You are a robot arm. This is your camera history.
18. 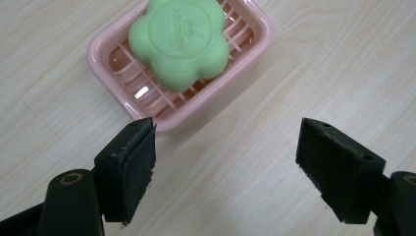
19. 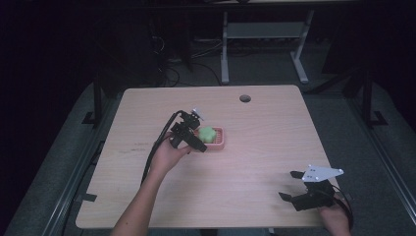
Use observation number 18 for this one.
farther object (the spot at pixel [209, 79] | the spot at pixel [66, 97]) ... spot at pixel [66, 97]
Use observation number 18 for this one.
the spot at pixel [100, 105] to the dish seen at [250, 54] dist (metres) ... 0.125
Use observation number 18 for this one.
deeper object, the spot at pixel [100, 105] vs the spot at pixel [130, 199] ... spot at pixel [100, 105]
